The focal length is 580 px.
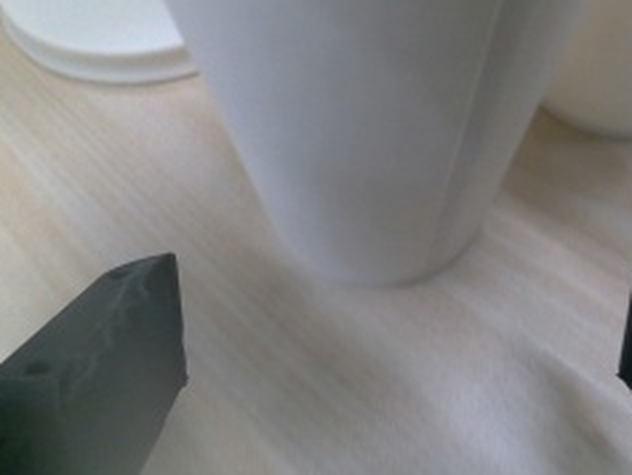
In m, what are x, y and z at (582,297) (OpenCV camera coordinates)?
(0.061, 0.014, 0.127)

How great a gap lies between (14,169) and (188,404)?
0.09m

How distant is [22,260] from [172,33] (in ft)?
0.25

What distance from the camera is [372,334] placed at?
12.7cm

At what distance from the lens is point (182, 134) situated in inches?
6.43

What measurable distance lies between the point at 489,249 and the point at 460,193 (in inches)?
1.37

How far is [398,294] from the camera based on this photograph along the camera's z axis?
132mm

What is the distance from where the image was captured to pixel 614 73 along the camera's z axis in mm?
132

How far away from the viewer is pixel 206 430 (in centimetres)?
12.0

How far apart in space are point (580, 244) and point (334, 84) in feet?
0.28

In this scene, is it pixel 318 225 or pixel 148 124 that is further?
pixel 148 124

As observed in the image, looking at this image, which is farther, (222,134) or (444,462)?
(222,134)

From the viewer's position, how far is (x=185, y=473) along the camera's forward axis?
11.6 centimetres

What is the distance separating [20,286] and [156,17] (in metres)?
0.09

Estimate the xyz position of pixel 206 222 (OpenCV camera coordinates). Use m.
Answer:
(-0.027, -0.004, 0.147)

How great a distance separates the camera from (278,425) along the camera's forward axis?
119 mm

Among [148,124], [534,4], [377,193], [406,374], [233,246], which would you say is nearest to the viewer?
[534,4]

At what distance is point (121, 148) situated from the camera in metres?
0.16

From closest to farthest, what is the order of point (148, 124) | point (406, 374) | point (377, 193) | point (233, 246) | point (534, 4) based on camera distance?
point (534, 4) → point (377, 193) → point (406, 374) → point (233, 246) → point (148, 124)

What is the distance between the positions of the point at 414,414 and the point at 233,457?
0.04 metres

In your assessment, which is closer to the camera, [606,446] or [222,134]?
[606,446]

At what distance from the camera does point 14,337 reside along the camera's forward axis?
13.6 cm

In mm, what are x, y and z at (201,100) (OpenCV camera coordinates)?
(-33, -40, 170)
